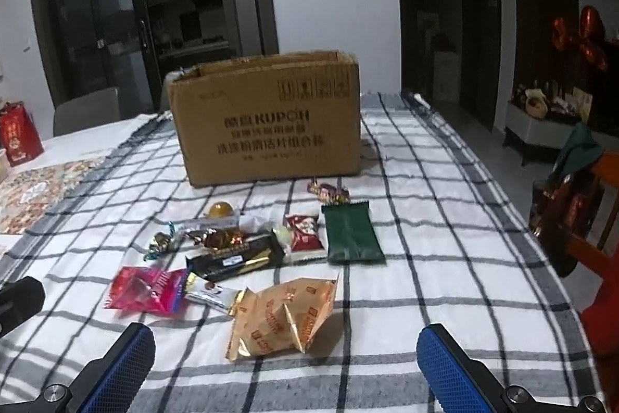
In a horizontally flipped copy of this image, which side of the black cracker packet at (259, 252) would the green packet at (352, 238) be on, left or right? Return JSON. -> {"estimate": "left"}
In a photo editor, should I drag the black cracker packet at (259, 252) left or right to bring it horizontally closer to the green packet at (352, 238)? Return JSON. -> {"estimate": "right"}
